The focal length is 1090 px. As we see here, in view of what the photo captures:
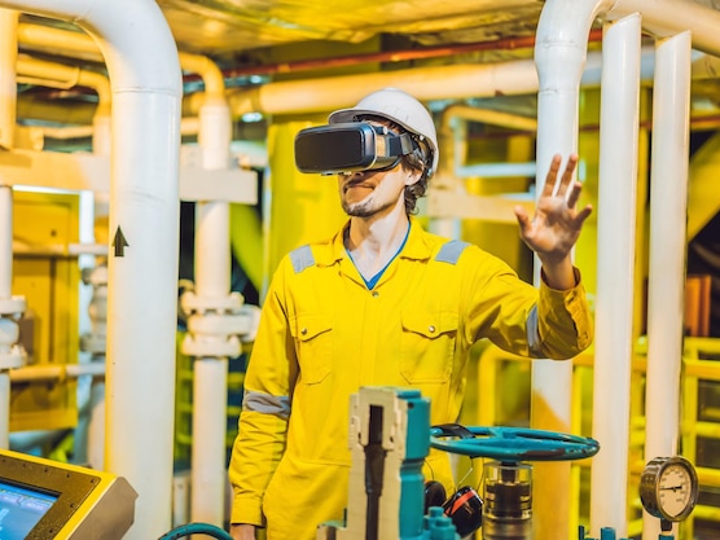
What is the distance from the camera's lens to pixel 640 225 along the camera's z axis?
16.3ft

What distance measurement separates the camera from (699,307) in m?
6.40

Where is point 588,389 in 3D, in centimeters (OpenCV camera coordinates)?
(112, 58, 533)

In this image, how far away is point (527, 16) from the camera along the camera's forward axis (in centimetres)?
376

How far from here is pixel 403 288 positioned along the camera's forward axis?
243 centimetres

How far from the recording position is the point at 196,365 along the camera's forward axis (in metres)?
4.09

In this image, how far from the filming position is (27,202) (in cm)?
421

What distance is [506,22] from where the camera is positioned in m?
3.94

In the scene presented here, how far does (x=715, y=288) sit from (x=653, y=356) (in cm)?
388

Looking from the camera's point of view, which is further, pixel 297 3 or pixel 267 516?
pixel 297 3

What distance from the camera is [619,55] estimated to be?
9.18 ft

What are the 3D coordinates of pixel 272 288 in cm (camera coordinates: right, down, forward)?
(-20, 4, 255)

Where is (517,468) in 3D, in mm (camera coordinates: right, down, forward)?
(254, 320, 1755)

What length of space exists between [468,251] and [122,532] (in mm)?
964

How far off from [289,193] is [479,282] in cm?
199

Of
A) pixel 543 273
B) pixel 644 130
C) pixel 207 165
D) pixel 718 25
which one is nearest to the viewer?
pixel 543 273

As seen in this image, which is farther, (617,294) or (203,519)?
(203,519)

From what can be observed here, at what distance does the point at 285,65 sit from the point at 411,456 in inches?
116

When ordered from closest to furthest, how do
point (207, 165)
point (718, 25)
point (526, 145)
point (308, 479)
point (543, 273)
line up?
point (543, 273)
point (308, 479)
point (718, 25)
point (207, 165)
point (526, 145)

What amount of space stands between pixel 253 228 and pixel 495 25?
242 cm

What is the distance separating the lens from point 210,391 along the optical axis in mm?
4077

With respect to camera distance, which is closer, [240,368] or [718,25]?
[718,25]

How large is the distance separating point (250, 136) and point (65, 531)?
3.85 meters
